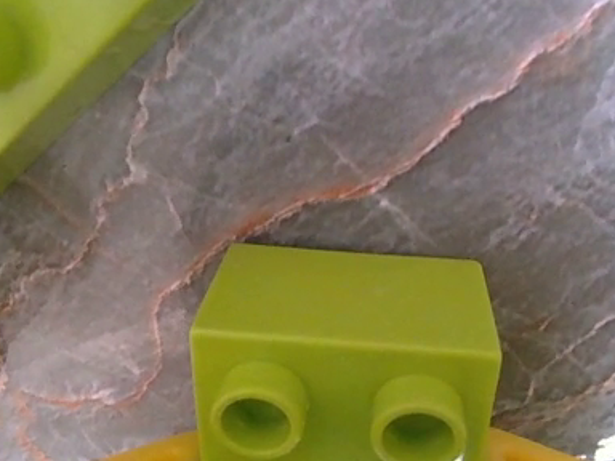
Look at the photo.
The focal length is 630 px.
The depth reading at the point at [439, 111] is 7.0 centimetres.
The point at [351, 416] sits 6.7 centimetres from the camera.
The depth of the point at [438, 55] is 6.7 centimetres.
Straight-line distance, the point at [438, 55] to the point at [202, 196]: 3.4 centimetres.
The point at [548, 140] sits 6.9 centimetres from the camera.
